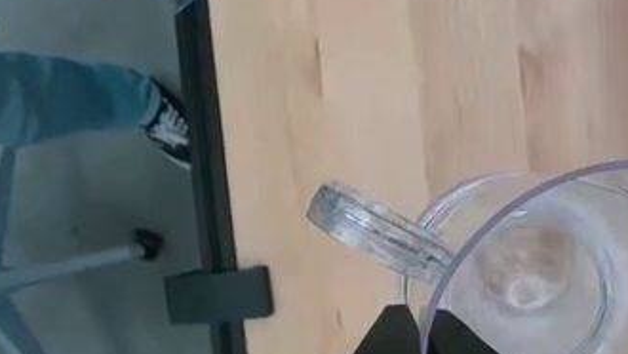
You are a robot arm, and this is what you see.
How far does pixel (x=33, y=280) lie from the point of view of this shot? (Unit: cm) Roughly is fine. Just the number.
129

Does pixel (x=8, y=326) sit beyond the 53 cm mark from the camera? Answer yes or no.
yes

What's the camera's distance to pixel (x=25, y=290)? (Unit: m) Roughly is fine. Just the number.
1.41

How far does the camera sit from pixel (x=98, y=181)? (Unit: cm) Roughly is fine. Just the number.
134

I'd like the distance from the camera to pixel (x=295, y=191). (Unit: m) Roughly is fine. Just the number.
0.31

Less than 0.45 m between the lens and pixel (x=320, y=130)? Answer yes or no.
yes

